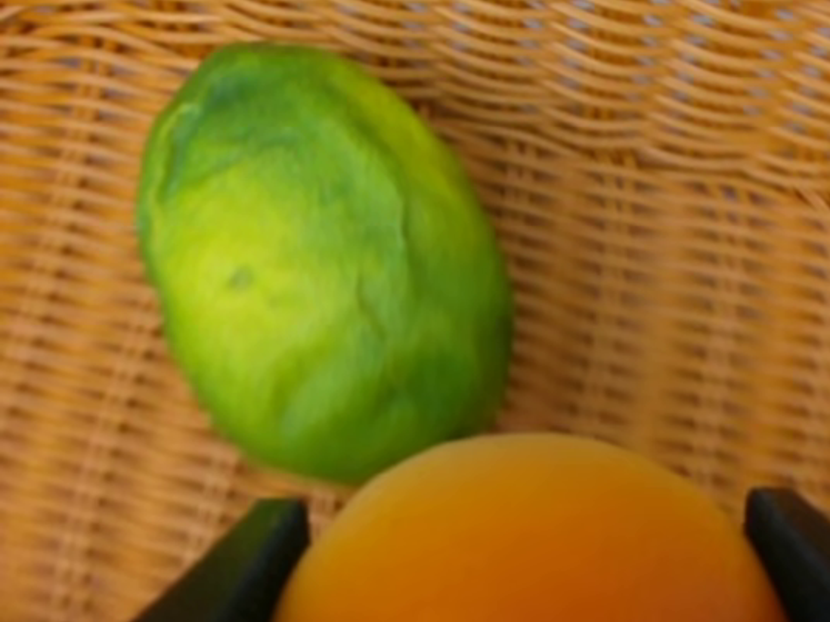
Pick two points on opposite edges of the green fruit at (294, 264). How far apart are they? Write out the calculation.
Real size ≈ 6.3 cm
Opposite edges: (164, 321), (471, 188)
Apparent size = √((471 - 164)² + (321 - 188)²) = 335 px
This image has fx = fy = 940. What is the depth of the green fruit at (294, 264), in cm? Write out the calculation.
Depth = focal length × real size / apparent size = 940 × 6.3 / 335 = 17.7 cm
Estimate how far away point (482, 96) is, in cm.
22.7
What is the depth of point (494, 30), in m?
0.210
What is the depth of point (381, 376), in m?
0.167
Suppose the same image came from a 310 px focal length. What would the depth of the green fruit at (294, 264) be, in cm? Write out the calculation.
Depth = focal length × real size / apparent size = 310 × 6.3 / 335 = 5.8 cm
